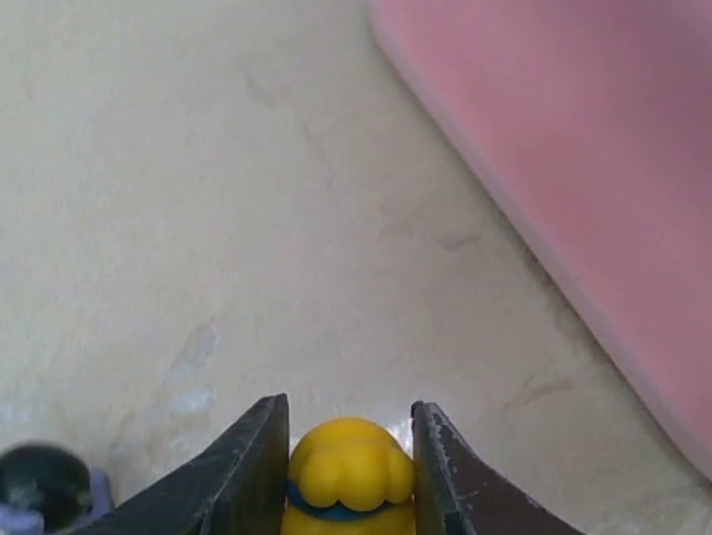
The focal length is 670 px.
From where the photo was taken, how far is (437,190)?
330 mm

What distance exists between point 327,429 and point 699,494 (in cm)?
21.2

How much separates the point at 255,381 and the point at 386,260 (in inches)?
3.19

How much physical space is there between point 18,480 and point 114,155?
16.8 centimetres

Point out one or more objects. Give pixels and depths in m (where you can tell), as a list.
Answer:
- blue band (339,508)
- bottom pink board (601,145): 0.308 m

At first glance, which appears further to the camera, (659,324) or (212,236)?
(212,236)

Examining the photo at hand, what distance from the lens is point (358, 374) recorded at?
290 mm

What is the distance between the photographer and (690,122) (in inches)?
12.36

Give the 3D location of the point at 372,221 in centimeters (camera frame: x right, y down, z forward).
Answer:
(0.8, -2.2, 32.2)

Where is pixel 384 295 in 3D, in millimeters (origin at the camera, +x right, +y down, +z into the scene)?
(13, 13, 306)

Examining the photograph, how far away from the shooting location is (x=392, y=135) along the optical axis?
13.49 inches

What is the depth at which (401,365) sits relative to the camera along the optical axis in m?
0.292

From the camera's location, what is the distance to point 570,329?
30.0 centimetres

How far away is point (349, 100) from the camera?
0.351m

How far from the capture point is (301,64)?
0.361m

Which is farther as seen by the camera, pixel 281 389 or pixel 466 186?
pixel 466 186

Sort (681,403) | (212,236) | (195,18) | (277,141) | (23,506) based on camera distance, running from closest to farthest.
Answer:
(23,506), (681,403), (212,236), (277,141), (195,18)

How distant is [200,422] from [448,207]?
0.497ft
